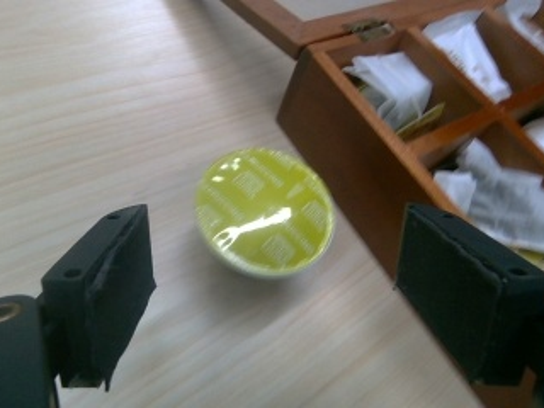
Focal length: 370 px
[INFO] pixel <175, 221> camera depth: 16.3 cm
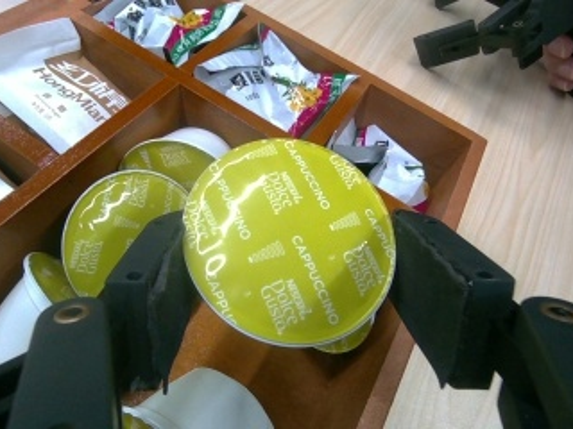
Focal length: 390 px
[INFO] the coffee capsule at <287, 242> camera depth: 9.0 cm
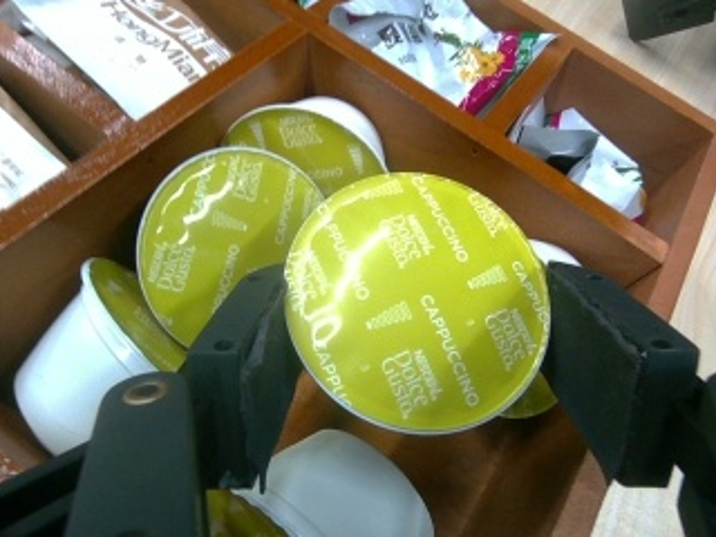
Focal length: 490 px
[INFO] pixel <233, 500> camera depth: 7.3 cm
